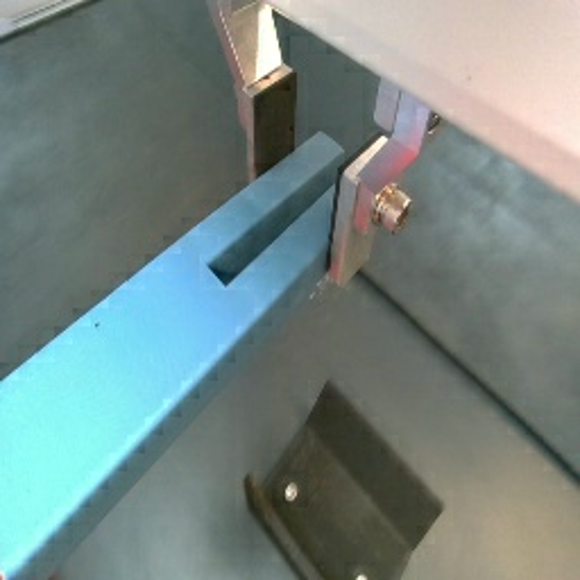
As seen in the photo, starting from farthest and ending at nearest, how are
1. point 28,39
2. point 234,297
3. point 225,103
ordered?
1. point 225,103
2. point 28,39
3. point 234,297

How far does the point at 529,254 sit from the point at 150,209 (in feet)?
1.28

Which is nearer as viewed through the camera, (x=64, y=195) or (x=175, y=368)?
(x=175, y=368)

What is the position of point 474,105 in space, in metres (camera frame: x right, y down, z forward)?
(0.034, -0.025, 0.063)

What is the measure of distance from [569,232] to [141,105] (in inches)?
17.18

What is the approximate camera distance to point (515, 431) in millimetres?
347

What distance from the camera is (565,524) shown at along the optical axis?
0.31 m

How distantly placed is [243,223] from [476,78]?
0.289ft

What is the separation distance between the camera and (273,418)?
34.5 cm

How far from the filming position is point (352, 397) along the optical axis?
357 mm

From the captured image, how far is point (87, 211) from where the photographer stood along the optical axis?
0.36 meters

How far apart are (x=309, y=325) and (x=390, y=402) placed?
0.10 metres

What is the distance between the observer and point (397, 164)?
110 mm

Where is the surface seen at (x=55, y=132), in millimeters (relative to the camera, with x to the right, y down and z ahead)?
(-220, -116, 339)

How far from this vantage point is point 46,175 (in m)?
0.34

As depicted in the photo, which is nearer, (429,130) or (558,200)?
(429,130)

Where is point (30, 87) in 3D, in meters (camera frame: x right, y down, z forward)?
(-0.235, -0.143, 0.327)

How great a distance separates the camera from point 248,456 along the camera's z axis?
328mm

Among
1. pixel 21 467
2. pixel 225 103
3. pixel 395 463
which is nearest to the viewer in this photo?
pixel 21 467

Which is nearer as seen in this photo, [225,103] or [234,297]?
[234,297]

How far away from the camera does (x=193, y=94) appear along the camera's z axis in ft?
1.35

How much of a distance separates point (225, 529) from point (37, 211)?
0.923 ft

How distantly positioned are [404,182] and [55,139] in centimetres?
35.9
